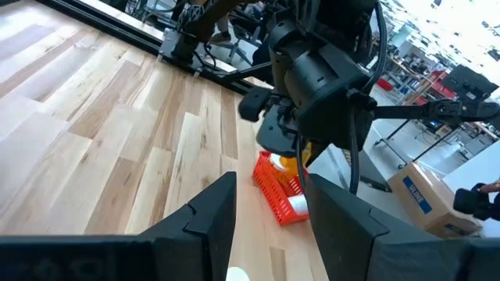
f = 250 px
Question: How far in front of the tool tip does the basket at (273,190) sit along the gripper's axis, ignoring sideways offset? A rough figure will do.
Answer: The basket at (273,190) is 34 cm ahead.

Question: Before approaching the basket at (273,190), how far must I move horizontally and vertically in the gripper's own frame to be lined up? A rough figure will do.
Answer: Go 3 cm to the right and 20 cm down.

